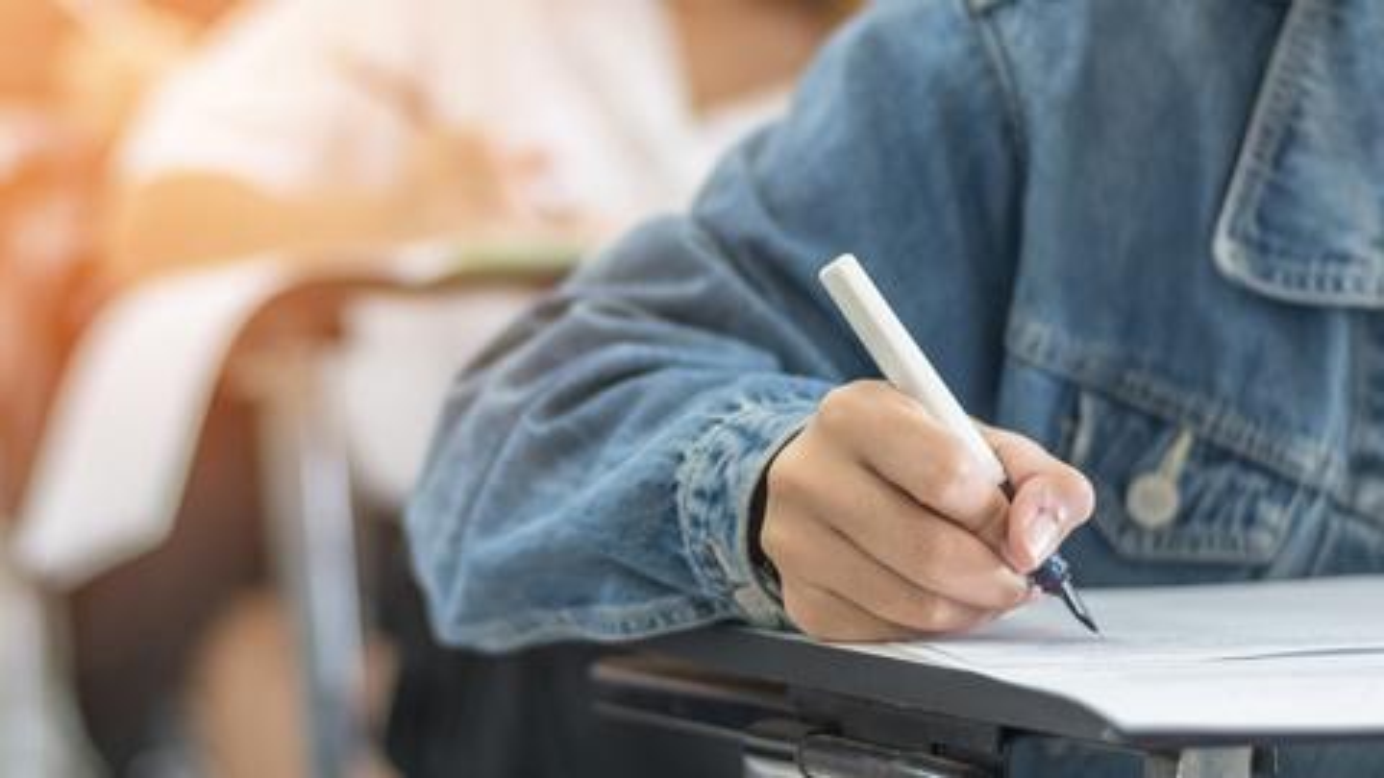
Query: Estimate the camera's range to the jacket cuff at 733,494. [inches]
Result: 45.3 in.
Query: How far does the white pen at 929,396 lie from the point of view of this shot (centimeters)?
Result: 106.5 cm.
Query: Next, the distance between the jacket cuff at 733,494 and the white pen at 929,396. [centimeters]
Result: 10.5 cm.
